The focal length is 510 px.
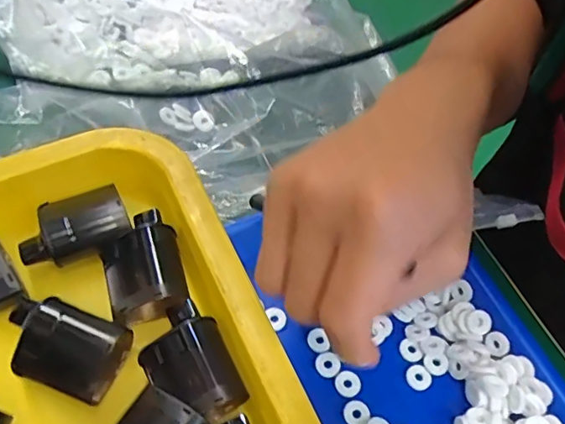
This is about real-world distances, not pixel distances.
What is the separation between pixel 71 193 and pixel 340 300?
169mm

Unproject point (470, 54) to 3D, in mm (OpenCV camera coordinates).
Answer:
(99, -82, 279)

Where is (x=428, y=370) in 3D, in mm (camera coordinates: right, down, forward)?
(80, 87, 271)

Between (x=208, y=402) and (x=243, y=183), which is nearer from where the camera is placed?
(x=208, y=402)

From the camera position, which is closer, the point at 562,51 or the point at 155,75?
the point at 562,51

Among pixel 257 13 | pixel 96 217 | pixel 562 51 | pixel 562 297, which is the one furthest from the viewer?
pixel 562 297

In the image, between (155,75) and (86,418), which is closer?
(86,418)

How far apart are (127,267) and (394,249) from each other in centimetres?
13.3

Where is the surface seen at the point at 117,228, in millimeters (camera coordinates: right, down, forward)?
(-85, 9, 264)

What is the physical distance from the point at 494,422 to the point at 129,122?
289 mm

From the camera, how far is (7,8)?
1.272 feet

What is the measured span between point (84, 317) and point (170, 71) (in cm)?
21.7

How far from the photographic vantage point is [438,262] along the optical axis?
188 millimetres

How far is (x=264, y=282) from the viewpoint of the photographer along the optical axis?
0.711 feet

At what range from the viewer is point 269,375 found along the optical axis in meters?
0.207

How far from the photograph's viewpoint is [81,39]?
15.15 inches

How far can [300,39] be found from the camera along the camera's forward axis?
41.1 centimetres

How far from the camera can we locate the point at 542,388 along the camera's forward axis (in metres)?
0.250

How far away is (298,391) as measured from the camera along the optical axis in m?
0.204

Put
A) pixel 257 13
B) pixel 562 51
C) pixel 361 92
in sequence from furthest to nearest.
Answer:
pixel 257 13 → pixel 361 92 → pixel 562 51

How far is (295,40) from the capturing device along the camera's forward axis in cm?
40.7

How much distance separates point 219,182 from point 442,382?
6.99 inches

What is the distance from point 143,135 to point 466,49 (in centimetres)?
17.5
